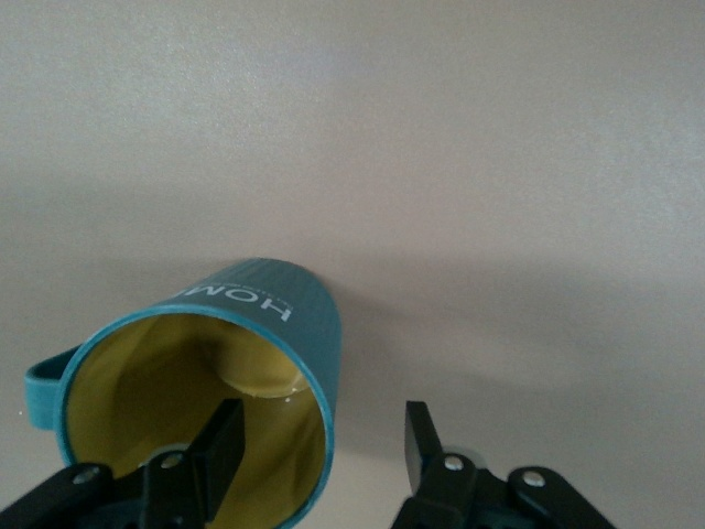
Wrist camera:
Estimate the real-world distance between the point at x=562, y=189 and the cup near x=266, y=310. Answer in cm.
15.3 cm
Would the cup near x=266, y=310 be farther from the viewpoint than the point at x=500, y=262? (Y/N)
N
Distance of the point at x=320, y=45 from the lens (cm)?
19.3 cm
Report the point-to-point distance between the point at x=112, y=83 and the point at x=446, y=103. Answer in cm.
15.7 cm
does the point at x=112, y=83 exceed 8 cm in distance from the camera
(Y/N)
Y
